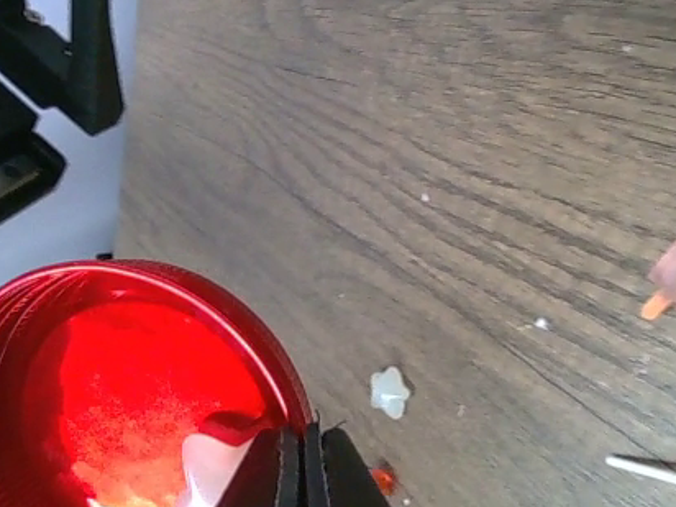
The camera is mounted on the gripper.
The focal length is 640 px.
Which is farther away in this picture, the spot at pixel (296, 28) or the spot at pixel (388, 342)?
The spot at pixel (296, 28).
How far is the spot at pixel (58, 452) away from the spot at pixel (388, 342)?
0.185 m.
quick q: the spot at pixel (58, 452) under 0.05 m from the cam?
No.
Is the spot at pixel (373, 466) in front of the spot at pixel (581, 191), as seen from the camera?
No.
